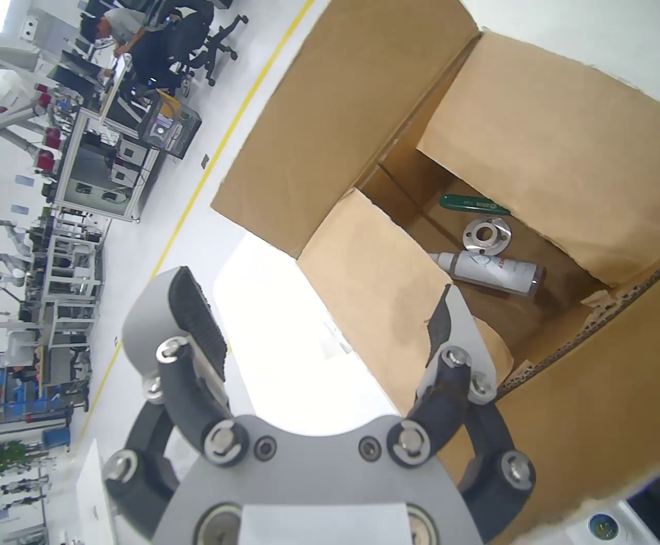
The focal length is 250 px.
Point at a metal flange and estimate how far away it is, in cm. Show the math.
Position in the image: (485, 234)
Edge pixels: (482, 254), (491, 216)
Size in pixels = √((491 − 482)² + (254 − 216)²) = 39 px
True size ≈ 5.4 cm
Distance from the camera = focal length × true size ÷ size in pixels = 250 × 5.4 ÷ 39 = 34.6 cm
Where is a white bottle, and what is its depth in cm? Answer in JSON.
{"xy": [490, 269], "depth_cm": 30.3}
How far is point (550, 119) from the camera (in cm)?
17.8
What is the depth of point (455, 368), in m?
0.080
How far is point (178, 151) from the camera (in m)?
2.422
